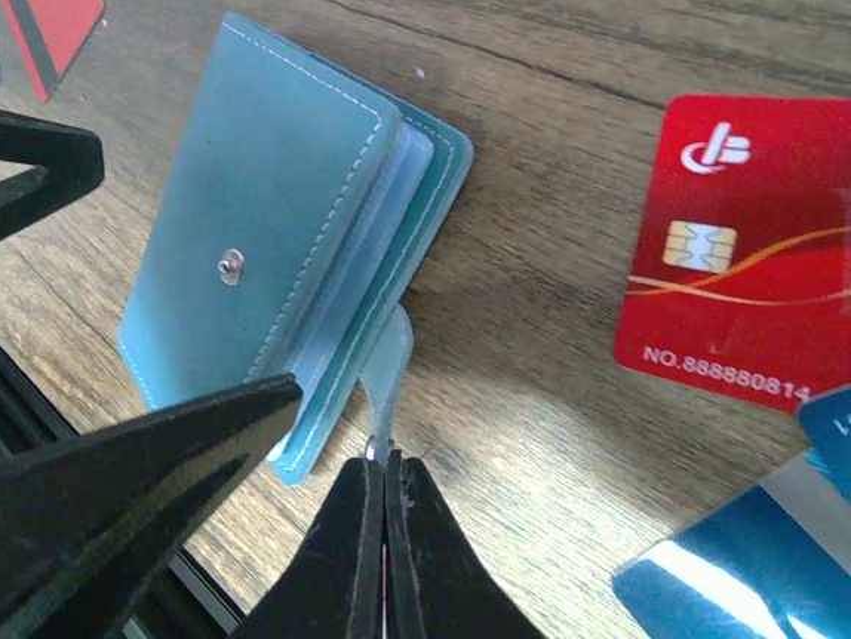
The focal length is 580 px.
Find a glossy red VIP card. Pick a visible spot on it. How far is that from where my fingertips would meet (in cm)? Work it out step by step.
Where the fingertips would meet: pixel (383, 492), depth ≈ 9.5 cm
Glossy red VIP card: pixel (737, 312), depth ≈ 10.4 cm
Forward = object depth − fingertip depth = 10.4 − 9.5 = 0.9 cm
Right of the fingertips ≈ 6.5 cm
Down from the fingertips ≈ -2.9 cm
Distance = √(forward² + right² + down²) = √(0.9² + 6.5² + (-2.9)²) = 7.2 cm
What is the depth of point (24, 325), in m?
0.251
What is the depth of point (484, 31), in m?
0.129
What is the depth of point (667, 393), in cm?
11.2
